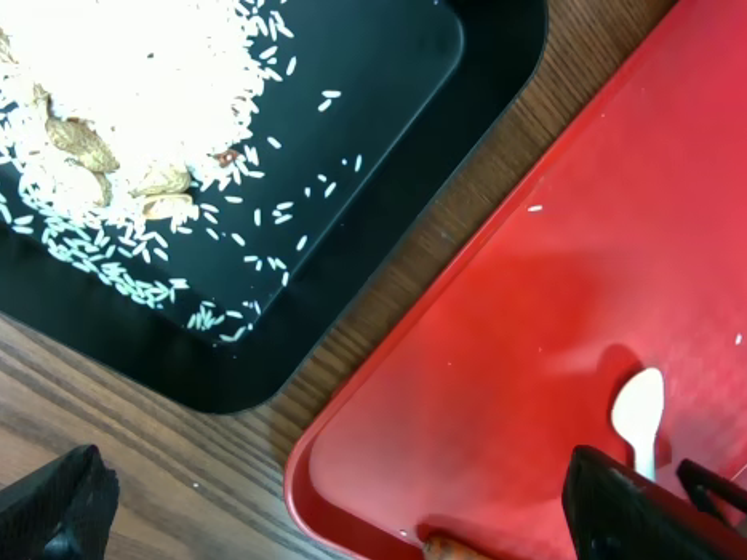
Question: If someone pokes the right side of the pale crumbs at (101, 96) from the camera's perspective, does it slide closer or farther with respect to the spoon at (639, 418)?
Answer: Farther.

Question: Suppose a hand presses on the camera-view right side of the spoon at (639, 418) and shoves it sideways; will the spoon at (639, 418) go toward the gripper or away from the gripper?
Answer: Toward the gripper.

